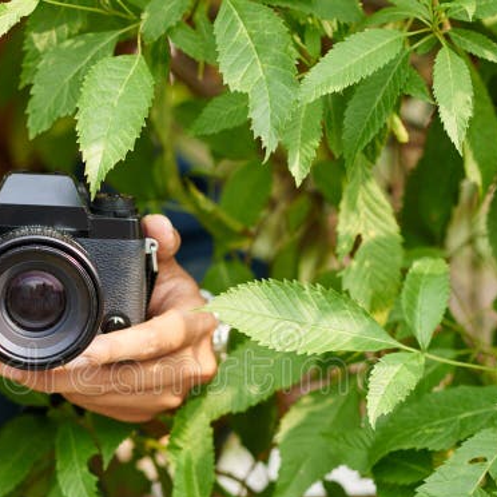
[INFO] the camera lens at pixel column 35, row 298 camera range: 77.1 cm
